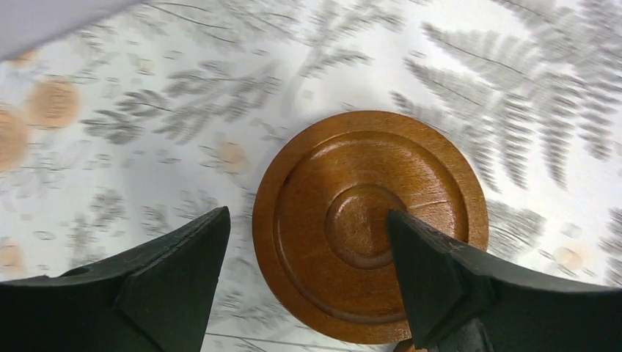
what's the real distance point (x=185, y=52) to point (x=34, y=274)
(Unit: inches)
6 inches
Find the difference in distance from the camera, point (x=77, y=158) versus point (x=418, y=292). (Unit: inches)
2 inches
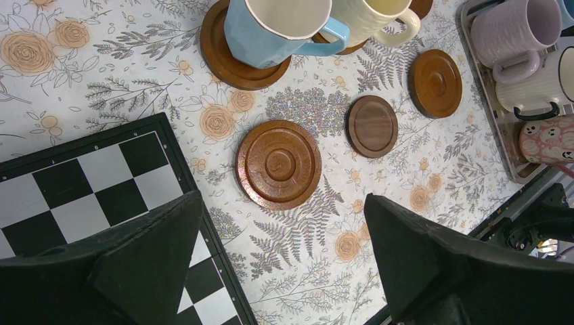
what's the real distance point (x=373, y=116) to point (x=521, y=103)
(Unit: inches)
12 inches
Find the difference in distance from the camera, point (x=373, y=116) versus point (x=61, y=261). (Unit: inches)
14 inches
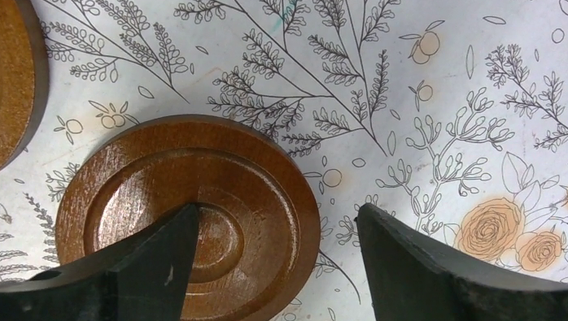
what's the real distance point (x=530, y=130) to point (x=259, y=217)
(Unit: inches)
5 inches
